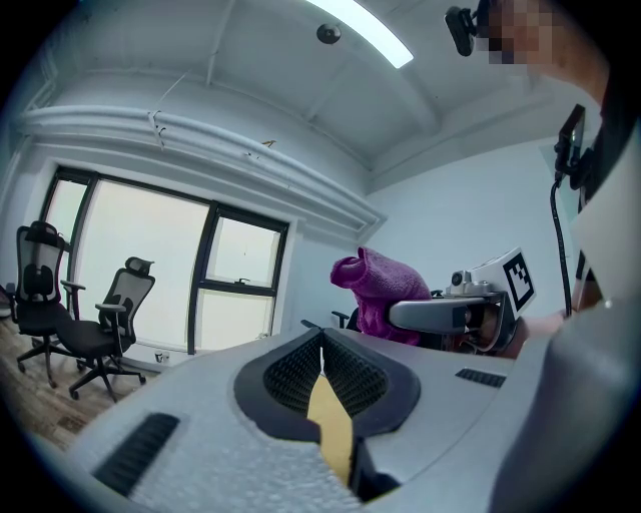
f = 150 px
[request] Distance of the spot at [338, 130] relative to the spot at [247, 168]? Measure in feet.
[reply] around 5.4ft
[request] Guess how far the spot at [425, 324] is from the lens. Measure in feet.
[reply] around 0.4ft
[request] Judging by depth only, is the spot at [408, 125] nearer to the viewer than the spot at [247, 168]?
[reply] no
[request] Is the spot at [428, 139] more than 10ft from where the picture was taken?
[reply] no
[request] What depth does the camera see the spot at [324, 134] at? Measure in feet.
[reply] around 6.2ft
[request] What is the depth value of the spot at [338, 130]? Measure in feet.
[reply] around 6.4ft
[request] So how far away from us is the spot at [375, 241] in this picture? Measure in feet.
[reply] around 6.7ft
